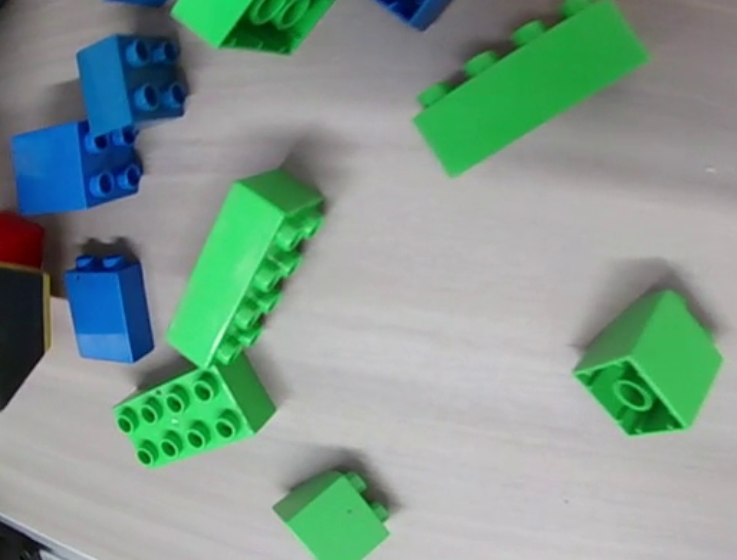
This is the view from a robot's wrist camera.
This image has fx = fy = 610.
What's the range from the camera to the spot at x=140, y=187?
22.0 cm.

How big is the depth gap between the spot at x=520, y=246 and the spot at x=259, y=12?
2.9 cm.

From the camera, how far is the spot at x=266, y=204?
17.2 cm.

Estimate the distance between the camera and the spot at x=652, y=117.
16.0 cm.

